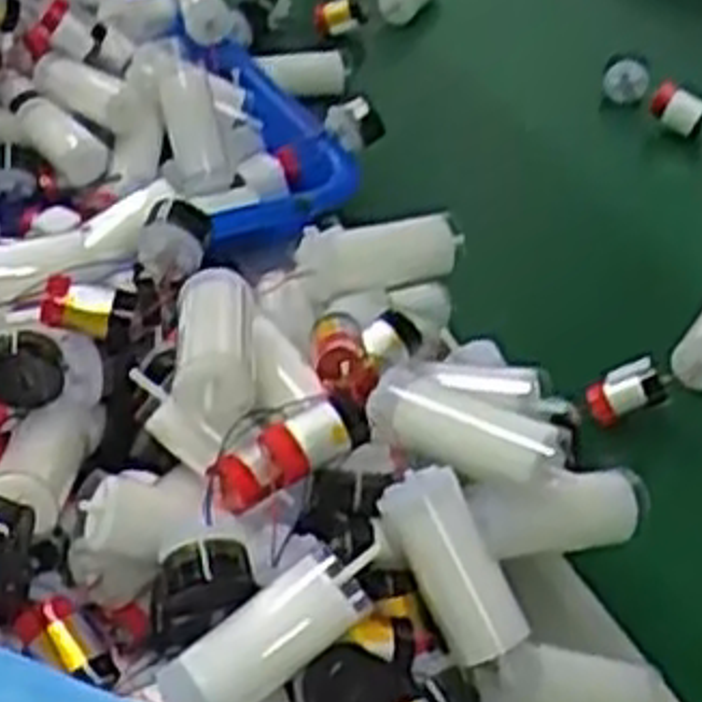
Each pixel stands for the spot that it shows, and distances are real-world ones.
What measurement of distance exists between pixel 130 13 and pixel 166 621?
0.40m

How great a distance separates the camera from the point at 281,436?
346 mm

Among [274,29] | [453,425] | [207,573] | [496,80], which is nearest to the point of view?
[207,573]

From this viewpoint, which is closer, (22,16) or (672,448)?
(672,448)

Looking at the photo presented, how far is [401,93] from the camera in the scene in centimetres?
92.2

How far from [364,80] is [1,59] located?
1.021 ft

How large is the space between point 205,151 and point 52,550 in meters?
0.27

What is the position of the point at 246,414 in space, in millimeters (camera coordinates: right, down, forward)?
(-27, 16, 363)

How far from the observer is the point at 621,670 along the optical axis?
37.8cm

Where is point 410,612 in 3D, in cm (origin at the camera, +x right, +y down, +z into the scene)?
(1.5, 6.8, 36.1)

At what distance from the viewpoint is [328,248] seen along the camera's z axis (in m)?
0.45

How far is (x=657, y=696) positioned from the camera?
389mm

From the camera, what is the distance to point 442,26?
3.036 ft

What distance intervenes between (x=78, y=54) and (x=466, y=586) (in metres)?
0.34

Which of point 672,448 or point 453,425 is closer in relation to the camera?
point 453,425

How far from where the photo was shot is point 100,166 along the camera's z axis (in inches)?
23.18

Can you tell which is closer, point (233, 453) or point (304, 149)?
point (233, 453)

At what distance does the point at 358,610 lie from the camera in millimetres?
335

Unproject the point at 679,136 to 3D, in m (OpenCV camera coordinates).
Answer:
(0.163, -0.106, 0.711)

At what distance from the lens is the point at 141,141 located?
0.59 metres

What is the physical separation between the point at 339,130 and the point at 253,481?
27.7cm

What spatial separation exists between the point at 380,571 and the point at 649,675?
87mm

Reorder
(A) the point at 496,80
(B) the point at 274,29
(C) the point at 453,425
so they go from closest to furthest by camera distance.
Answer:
(C) the point at 453,425
(B) the point at 274,29
(A) the point at 496,80
